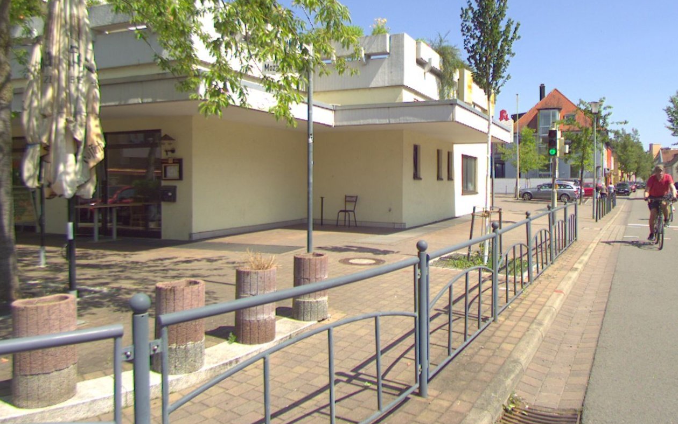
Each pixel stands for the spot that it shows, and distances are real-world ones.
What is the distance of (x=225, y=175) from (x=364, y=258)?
515 cm

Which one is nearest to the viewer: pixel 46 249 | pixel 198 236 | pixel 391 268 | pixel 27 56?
pixel 391 268

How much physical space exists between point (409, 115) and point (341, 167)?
146 inches

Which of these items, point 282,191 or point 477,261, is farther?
point 282,191

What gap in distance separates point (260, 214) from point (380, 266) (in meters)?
6.37

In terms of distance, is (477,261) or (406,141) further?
(406,141)

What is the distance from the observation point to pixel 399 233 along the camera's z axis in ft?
43.2

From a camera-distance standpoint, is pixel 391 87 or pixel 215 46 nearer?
pixel 215 46

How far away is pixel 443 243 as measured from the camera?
36.9ft

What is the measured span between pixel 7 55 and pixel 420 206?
11.6m

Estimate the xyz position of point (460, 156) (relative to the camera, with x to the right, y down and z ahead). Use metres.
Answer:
(4.69, -2.05, 20.18)

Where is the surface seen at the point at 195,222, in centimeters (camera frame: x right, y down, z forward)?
(-313, 21, 1208)

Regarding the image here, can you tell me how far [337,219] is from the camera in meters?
15.6

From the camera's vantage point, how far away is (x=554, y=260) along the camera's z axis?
8.97m

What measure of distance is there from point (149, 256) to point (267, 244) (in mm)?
2287

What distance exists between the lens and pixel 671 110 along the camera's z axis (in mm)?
49467

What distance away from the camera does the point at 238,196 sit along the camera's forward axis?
1336 centimetres

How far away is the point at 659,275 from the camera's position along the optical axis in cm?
825

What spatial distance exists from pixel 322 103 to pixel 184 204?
3845mm

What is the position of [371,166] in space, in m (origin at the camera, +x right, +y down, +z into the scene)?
(0.93, -1.26, 15.13)

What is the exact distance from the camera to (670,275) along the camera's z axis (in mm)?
8342

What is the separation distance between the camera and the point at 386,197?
15.0 metres

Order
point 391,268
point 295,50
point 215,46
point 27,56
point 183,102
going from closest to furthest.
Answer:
point 295,50 → point 215,46 → point 391,268 → point 183,102 → point 27,56
